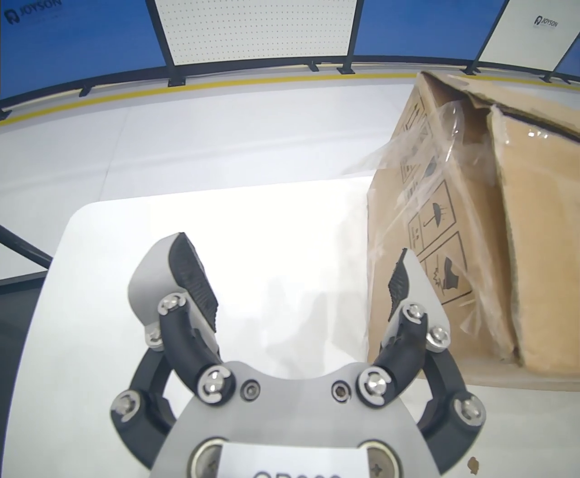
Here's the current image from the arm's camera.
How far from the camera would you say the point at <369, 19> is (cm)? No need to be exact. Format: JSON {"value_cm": 163}
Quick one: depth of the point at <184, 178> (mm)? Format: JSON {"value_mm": 1159}
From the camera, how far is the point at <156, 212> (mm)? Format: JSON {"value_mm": 292}
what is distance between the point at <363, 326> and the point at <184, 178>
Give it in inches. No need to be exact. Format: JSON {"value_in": 48}
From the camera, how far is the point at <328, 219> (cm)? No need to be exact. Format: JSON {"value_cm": 30}
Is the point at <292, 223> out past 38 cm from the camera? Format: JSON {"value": false}
